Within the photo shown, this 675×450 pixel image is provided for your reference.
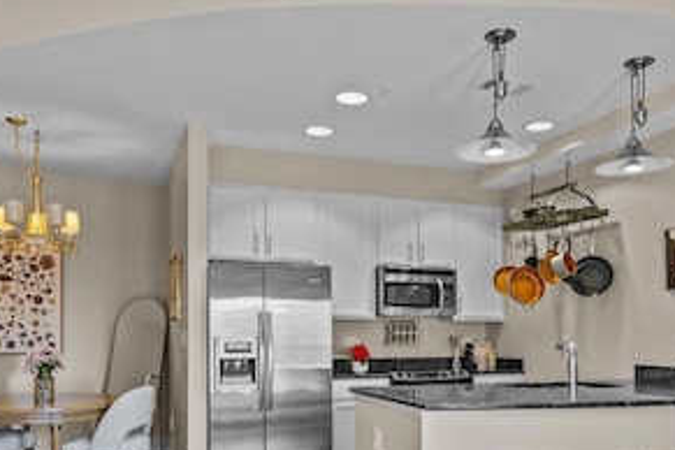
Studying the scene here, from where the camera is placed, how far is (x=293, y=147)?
17.8 ft

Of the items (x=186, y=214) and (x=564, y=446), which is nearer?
(x=564, y=446)

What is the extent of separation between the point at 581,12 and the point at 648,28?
0.43 meters

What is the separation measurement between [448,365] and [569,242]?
5.29 ft

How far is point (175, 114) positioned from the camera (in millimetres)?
4600

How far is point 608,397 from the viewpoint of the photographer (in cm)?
333

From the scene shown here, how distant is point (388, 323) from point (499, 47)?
3.03 m

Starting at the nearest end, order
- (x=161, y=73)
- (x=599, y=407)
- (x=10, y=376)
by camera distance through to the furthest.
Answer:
1. (x=599, y=407)
2. (x=161, y=73)
3. (x=10, y=376)

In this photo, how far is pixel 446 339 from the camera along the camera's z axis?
613cm

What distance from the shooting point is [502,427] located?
3.14 meters

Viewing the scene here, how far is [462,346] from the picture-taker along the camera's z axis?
19.5ft

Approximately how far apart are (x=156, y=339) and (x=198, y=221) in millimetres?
2089

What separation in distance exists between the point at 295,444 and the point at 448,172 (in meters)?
2.73

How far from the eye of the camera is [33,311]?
5931mm

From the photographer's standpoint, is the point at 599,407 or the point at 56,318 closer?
the point at 599,407

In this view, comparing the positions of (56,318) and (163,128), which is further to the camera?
(56,318)

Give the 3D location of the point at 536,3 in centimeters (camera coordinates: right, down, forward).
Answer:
(86, -93, 312)

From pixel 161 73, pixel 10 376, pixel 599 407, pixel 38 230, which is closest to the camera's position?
pixel 599 407

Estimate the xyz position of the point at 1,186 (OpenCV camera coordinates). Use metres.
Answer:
(-2.80, -0.28, 5.93)

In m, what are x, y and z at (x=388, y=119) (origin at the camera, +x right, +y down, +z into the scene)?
(0.34, -0.67, 4.70)

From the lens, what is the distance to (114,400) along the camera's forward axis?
16.4ft

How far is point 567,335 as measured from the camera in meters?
5.24

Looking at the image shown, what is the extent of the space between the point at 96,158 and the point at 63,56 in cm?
213
